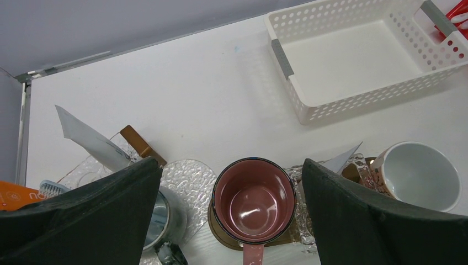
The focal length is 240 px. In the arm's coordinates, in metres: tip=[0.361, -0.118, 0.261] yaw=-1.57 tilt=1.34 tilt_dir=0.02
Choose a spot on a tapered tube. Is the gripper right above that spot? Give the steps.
Tapered tube: pixel (91, 141)
Going straight down, the gripper lands at: (244, 210)
Error right in the image ≈ -0.173 m
Error up in the image ≈ 0.062 m
Image right, in the arm's axes = (cos(yaw), sin(yaw)) = (cos(-1.57), sin(-1.57)) = (0.001, -1.000)
Image up, in the arm's axes = (-sin(yaw), cos(yaw)) = (1.000, 0.001)
Move = error right × image right + error up × image up = -0.173 × (0.001, -1.000) + 0.062 × (1.000, 0.001) = (0.062, 0.173) m
Goal = tip + move = (0.361, -0.118) + (0.062, 0.173) = (0.423, 0.055) m
Length of the move = √(0.062² + 0.173²) = 0.184 m
Lined up (within 0.02 m)? 0.184 ≥ 0.02, so no
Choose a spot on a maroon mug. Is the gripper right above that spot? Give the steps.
Maroon mug: pixel (254, 199)
Going straight down, the gripper lands at: (244, 210)
Error right in the image ≈ 0.014 m
Error up in the image ≈ 0.016 m
Image right, in the arm's axes = (cos(yaw), sin(yaw)) = (cos(-1.57), sin(-1.57)) = (0.001, -1.000)
Image up, in the arm's axes = (-sin(yaw), cos(yaw)) = (1.000, 0.001)
Move = error right × image right + error up × image up = 0.014 × (0.001, -1.000) + 0.016 × (1.000, 0.001) = (0.016, -0.014) m
Goal = tip + move = (0.361, -0.118) + (0.016, -0.014) = (0.377, -0.132) m
Length of the move = √(0.016² + (-0.014)²) = 0.021 m
Lined up (within 0.02 m)? 0.021 ≥ 0.02, so no
